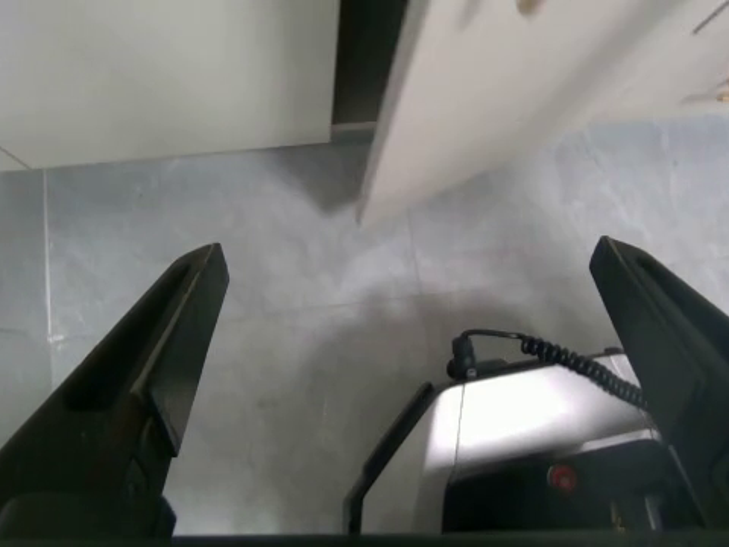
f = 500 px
1. Out of the floor at [271, 304] and the spot at pixel [682, 126], which is closer in? Use a full sentence.
Looking at the floor at [271, 304] and the spot at pixel [682, 126], what sits nearer the lens is the floor at [271, 304].
2. How much is the distance from the floor at [271, 304] to the spot at pixel [682, 126]? Use a full sentence.
Measured in 3D, the distance from the floor at [271, 304] to the spot at pixel [682, 126] is 79.2 cm.
3. Depth ordering question: the spot at pixel [628, 177] in front of the spot at pixel [32, 102] relative to the camera?
no
